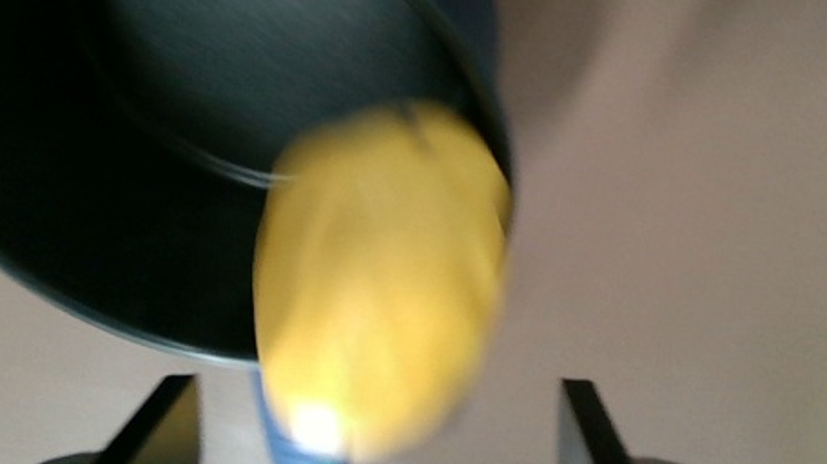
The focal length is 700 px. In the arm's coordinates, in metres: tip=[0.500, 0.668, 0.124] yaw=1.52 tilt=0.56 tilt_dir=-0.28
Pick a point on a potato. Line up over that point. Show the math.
Potato: pixel (381, 280)
Where the gripper would land: (386, 390)
Offset right in the picture ≈ -0.004 m
Offset up in the picture ≈ 0.018 m
Picture right, in the arm's axes = (cos(yaw), sin(yaw)) = (cos(1.52), sin(1.52)) = (0.051, 0.999)
Picture up, in the arm's axes = (-sin(yaw), cos(yaw)) = (-0.999, 0.051)
Move = offset right × picture right + offset up × picture up = -0.004 × (0.051, 0.999) + 0.018 × (-0.999, 0.051) = (-0.018, -0.003) m
Goal = tip + move = (0.500, 0.668) + (-0.018, -0.003) = (0.482, 0.665) m
Length of the move = √((-0.018)² + (-0.003)²) = 0.018 m
Lined up to begin with (within 0.02 m)? 0.018 < 0.02, so yes
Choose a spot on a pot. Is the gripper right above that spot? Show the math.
Pot: pixel (84, 125)
Where the gripper would land: (386, 390)
Offset right in the picture ≈ -0.129 m
Offset up in the picture ≈ -0.002 m
Picture right, in the arm's axes = (cos(yaw), sin(yaw)) = (cos(1.52), sin(1.52)) = (0.051, 0.999)
Picture up, in the arm's axes = (-sin(yaw), cos(yaw)) = (-0.999, 0.051)
Move = offset right × picture right + offset up × picture up = -0.129 × (0.051, 0.999) + (-0.002) × (-0.999, 0.051) = (-0.005, -0.129) m
Goal = tip + move = (0.500, 0.668) + (-0.005, -0.129) = (0.495, 0.539) m
Length of the move = √((-0.005)² + (-0.129)²) = 0.129 m
Lined up (within 0.02 m)? 0.129 ≥ 0.02, so no
